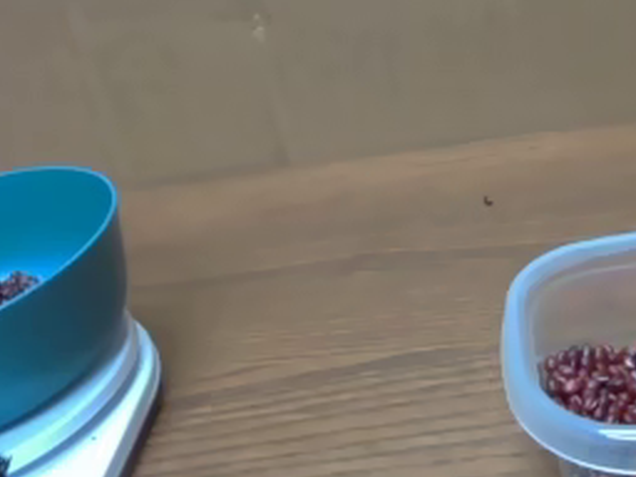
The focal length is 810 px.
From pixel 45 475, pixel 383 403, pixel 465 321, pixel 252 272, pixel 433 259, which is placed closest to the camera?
pixel 45 475

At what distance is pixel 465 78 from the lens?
59.4 centimetres

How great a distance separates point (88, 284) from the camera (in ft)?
1.193

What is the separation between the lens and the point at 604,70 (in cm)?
57.0

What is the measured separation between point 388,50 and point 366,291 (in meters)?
0.213

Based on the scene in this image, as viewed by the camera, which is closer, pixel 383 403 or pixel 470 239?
pixel 383 403

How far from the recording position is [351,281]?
18.99 inches

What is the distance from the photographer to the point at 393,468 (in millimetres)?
349

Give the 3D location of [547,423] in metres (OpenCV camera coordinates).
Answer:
(0.072, 0.057, 0.249)

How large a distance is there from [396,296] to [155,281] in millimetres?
169

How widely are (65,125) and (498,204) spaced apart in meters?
0.364

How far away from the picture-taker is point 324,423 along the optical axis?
38.3cm

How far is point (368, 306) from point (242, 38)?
0.259 meters

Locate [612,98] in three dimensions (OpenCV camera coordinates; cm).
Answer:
(22.1, -10.5, 58.0)

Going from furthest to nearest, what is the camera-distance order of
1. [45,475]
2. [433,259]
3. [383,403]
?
[433,259] → [383,403] → [45,475]

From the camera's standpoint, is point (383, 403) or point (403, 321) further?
point (403, 321)

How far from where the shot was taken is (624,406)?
0.972 ft

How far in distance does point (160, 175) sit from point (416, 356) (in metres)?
0.347

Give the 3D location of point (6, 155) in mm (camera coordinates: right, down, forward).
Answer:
(-258, -71, 701)

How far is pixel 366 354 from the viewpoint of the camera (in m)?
0.419

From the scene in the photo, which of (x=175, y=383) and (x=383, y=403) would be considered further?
(x=175, y=383)

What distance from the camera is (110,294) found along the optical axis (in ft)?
1.266

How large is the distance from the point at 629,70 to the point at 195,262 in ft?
1.114
